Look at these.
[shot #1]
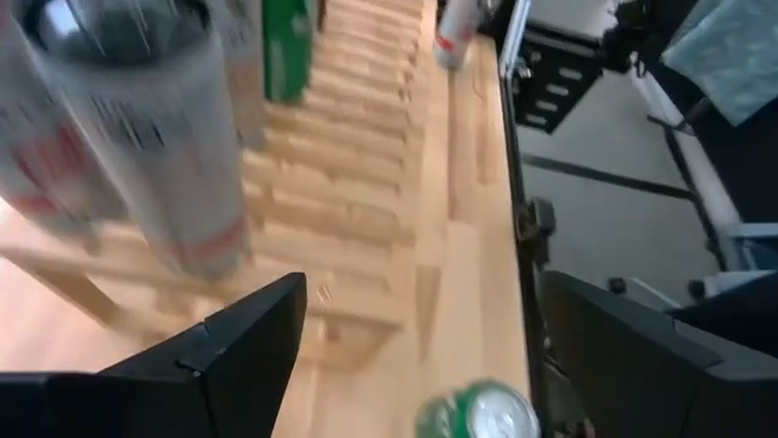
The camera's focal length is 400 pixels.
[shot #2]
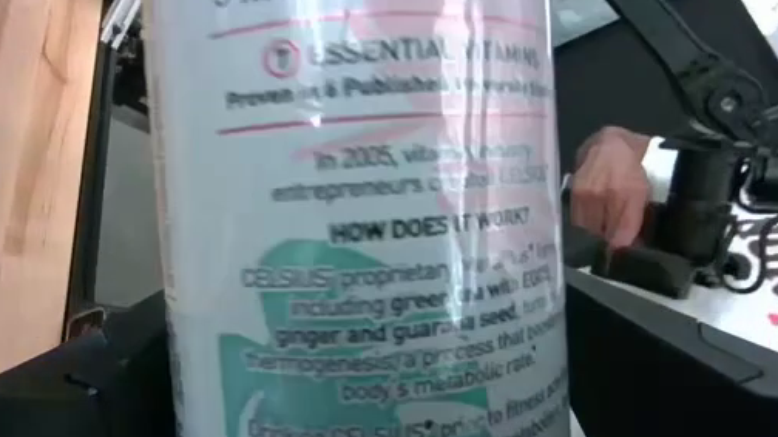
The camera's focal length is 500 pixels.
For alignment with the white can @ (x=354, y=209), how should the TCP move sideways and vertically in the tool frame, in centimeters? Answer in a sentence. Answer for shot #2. Along its own axes, the gripper should go toward the white can @ (x=354, y=209) by 0.8 cm to the left and 3.4 cm up.
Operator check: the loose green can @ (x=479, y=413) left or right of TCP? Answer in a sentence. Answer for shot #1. The lateral correction needed for the loose green can @ (x=479, y=413) is to the right.
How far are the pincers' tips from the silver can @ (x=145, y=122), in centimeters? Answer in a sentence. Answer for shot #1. From the fingertips, the distance to the silver can @ (x=145, y=122) comes to 10.4 cm.
